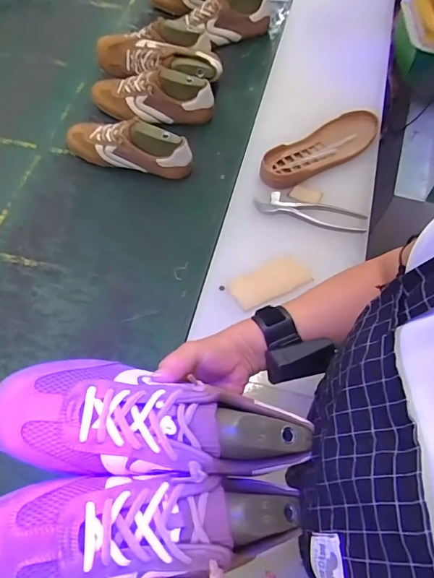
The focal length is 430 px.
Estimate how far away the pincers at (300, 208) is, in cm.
74.5
